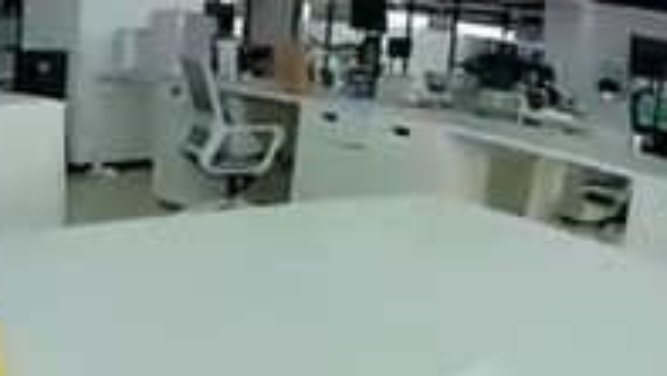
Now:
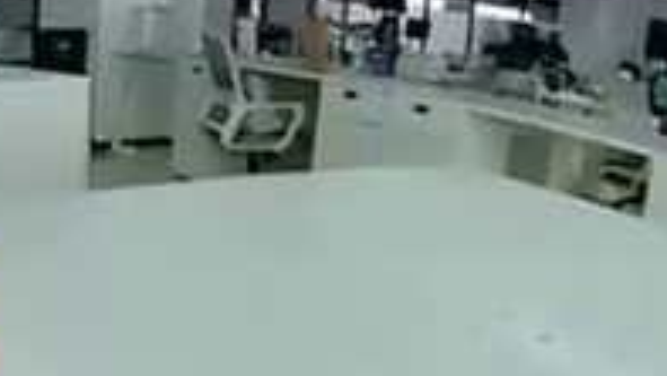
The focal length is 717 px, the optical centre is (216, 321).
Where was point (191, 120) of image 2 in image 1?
[170, 143]
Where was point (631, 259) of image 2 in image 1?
[611, 296]
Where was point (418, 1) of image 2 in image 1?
[400, 20]
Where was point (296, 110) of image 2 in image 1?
[275, 132]
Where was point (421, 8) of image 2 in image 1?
[403, 27]
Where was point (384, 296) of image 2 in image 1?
[350, 344]
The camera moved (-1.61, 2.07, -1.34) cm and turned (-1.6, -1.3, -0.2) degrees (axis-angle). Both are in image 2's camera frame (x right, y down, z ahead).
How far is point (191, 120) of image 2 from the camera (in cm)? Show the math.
In image 1: (170, 143)
Lens distortion: small
Corrected for the turn = (170, 143) rotated by (1.6, 1.3, 0.2) degrees = (187, 122)
Parallax in x = 187 - 191 = -4 px, too small to triangulate
Depth by eye ≈ 382.1 cm
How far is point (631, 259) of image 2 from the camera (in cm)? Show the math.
In image 1: (611, 296)
Lens distortion: too large to triangulate
Depth by eye ≈ 65.7 cm
